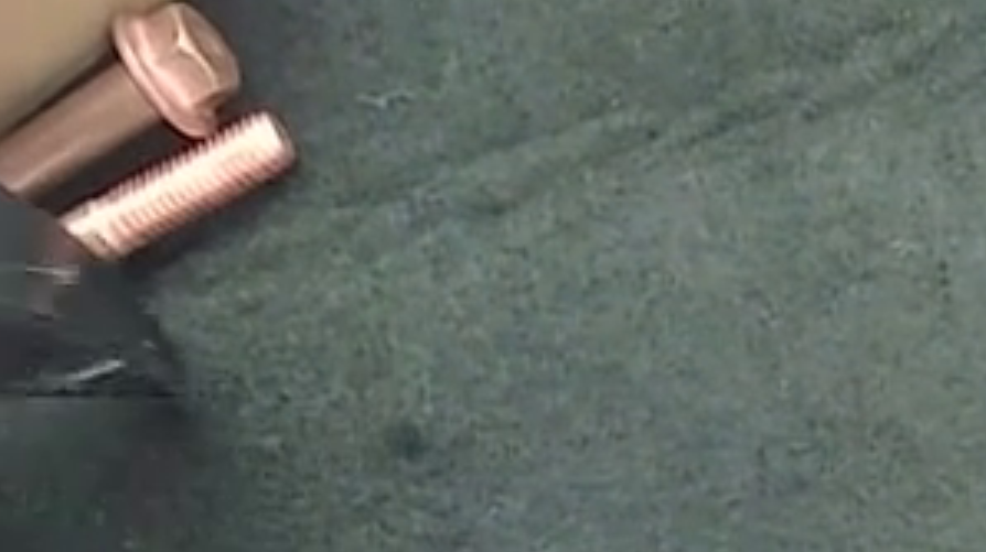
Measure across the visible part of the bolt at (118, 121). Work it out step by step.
Actual size ≈ 3.6 cm
Endpoints: (56, 184), (213, 27)
Size in pixels = √((213 − 56)² + (184 − 27)²) = 222 px
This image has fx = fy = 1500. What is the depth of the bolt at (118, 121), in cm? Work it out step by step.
Distance from the camera = focal length × actual size / size in pixels = 1500 × 3.6 / 222 = 24.3 cm
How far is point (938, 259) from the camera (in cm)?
21.6
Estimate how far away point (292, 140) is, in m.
0.235
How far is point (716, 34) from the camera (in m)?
0.224
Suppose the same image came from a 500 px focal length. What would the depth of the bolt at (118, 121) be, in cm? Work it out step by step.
Distance from the camera = focal length × actual size / size in pixels = 500 × 3.6 / 222 = 8.1 cm
